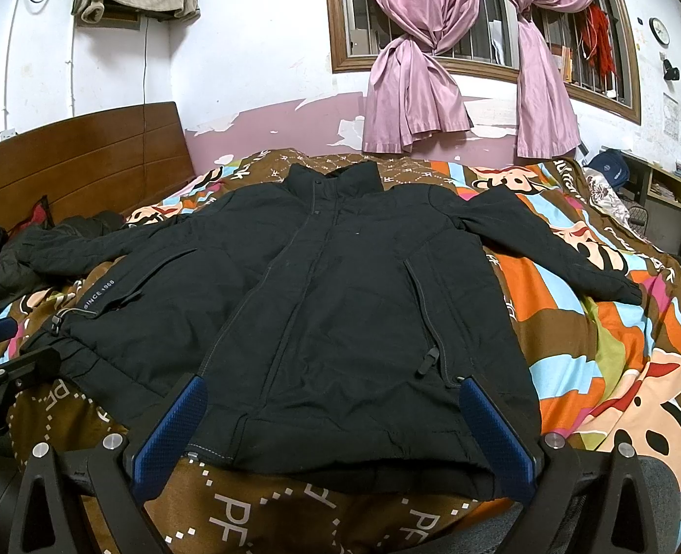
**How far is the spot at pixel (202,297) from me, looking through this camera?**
0.257 metres.

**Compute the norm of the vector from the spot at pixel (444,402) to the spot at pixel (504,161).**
1.415 metres.

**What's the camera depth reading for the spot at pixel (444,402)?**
0.203 metres.

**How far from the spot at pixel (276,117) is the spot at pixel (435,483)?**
1.538 metres.

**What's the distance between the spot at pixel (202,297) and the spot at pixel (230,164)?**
1.138 metres.

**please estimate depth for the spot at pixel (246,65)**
1.188 metres.

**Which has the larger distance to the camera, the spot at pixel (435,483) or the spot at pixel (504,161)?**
The spot at pixel (504,161).

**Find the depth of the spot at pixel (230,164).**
1.206 metres.

